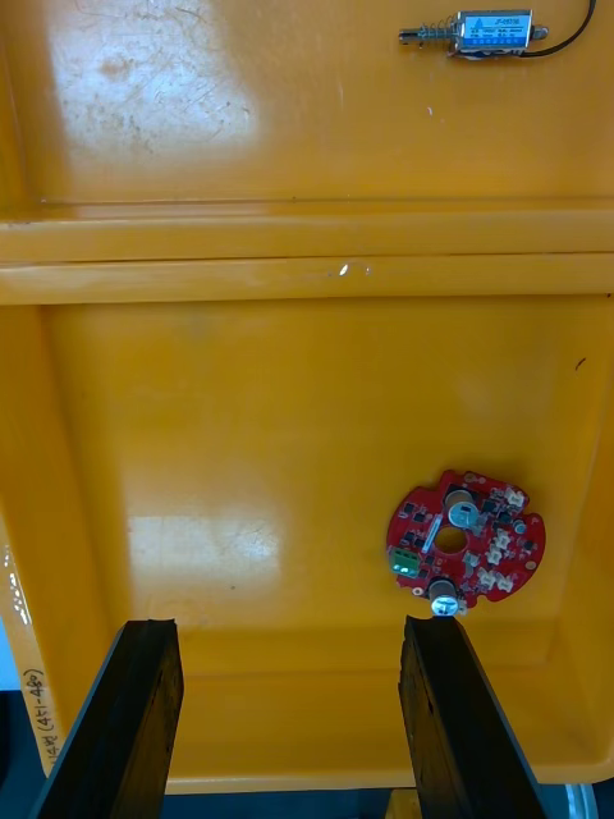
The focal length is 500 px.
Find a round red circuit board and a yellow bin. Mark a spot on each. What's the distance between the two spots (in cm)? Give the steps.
Round red circuit board: at (495, 547), depth ≈ 29.3 cm
Yellow bin: at (255, 314), depth ≈ 25.6 cm
Difference in the image plane ≈ 18.9 cm
Depth difference = 29.3 - 25.6 = 3.7 cm
Total distance = sqrt(difference in the image plane^2 + depth difference^2) = sqrt(18.9^2 + 3.7^2) = 19.3 cm
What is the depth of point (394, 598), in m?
0.324
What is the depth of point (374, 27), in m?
0.213
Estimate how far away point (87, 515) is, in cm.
29.8
